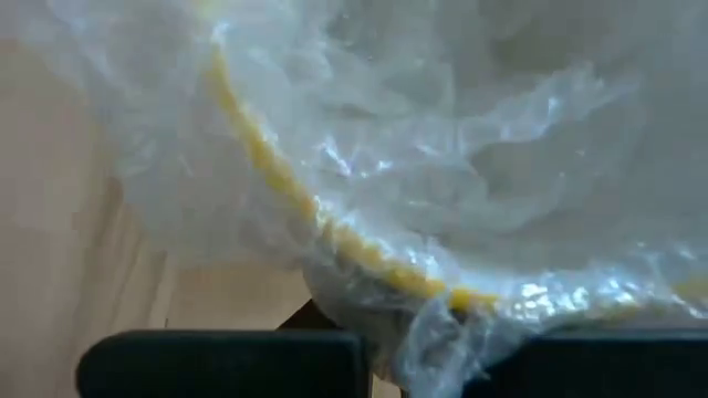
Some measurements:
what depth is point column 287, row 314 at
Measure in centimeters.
12.5
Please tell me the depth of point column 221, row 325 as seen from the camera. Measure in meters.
0.125
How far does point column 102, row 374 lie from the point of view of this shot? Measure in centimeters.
3.5
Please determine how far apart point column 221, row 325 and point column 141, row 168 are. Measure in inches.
2.4
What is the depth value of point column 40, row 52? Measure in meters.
0.124
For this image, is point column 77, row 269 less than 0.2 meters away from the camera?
yep
